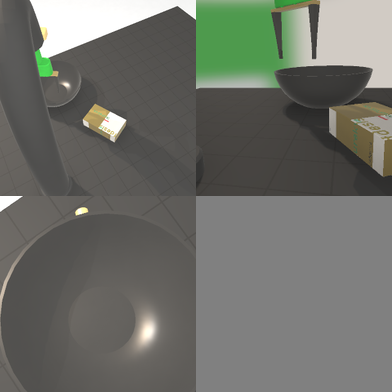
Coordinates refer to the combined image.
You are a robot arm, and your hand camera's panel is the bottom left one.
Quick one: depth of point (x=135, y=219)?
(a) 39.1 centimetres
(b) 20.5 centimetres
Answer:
(b)
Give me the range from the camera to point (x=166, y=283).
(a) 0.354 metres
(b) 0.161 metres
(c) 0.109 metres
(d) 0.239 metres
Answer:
(d)
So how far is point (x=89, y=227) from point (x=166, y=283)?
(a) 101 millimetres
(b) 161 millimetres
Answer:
(a)
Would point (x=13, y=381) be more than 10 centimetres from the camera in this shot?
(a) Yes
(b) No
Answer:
(a)
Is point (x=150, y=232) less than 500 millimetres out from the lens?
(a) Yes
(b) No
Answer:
(a)
